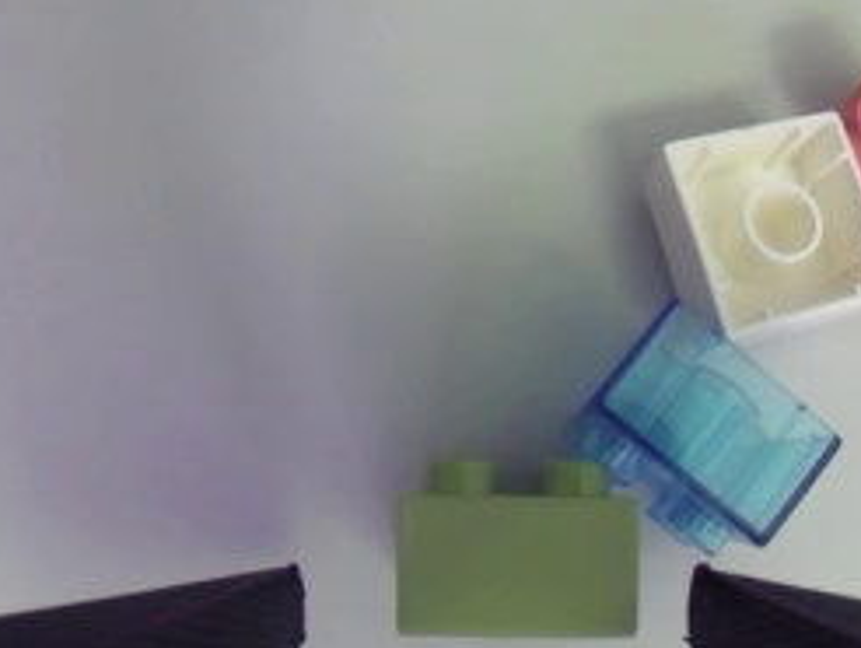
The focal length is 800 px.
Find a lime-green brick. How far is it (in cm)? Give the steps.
Pixel: (519, 562)
Endpoints: (400, 549), (635, 549)
Apparent size = 635 - 400 = 235 px
Real size ~ 3.1 cm
Depth = focal length * real size / apparent size = 800 * 3.1 / 235 = 10.6 cm
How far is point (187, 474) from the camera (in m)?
0.133
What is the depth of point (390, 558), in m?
0.131
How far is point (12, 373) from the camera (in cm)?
13.4
